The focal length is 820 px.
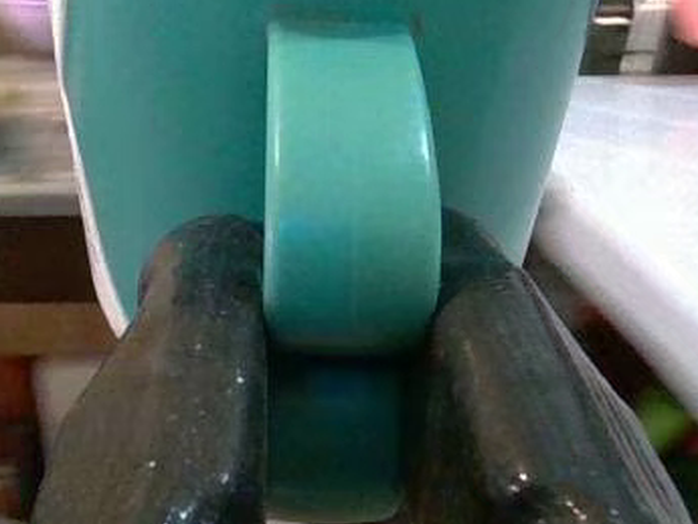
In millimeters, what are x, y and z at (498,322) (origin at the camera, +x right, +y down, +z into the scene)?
(12, 5, 69)

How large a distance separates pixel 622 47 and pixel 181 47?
0.852 m

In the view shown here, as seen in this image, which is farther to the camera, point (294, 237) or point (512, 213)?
point (512, 213)

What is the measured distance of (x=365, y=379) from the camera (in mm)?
77

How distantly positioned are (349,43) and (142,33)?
0.026 metres

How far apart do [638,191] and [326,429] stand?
1.684ft

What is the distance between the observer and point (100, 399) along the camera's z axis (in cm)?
6.1

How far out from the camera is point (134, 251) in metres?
0.118

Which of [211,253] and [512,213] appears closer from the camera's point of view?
[211,253]

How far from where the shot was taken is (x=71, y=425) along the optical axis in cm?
6.0

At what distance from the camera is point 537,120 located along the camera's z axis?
0.373 feet

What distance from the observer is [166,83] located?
9.5 cm

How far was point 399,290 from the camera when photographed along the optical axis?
7.1 cm

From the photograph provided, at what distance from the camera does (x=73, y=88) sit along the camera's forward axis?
0.373 feet

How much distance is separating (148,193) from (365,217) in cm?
4.9

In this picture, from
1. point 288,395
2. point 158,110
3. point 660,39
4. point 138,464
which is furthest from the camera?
point 660,39

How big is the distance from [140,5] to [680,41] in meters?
0.858

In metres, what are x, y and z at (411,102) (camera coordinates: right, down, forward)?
(0.006, -0.015, 0.078)

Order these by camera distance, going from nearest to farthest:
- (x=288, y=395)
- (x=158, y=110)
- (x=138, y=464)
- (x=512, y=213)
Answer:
(x=138, y=464), (x=288, y=395), (x=158, y=110), (x=512, y=213)

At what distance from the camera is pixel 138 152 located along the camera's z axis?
4.17 inches

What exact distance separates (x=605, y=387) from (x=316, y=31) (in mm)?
45

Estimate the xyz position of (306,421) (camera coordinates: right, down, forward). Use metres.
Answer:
(-0.004, 0.015, 0.078)

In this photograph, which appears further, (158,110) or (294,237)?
(158,110)
